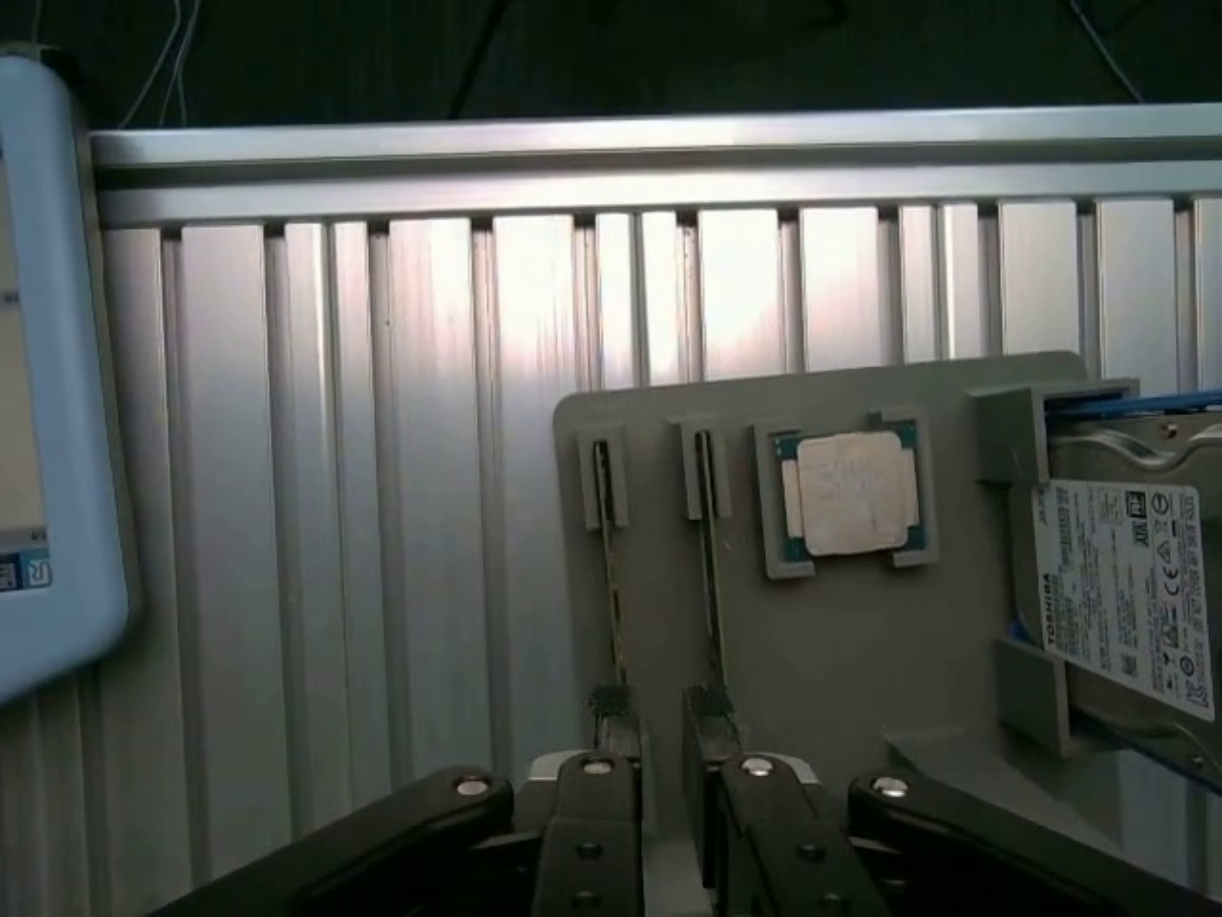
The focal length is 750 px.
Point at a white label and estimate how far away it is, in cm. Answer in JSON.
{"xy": [1117, 593], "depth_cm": 22.4}
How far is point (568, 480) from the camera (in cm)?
28.6
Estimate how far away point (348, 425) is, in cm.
29.1
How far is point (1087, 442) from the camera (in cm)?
23.3
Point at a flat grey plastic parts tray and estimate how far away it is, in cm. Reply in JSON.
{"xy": [842, 671], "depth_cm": 28.7}
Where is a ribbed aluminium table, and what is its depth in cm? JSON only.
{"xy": [382, 478], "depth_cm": 29.2}
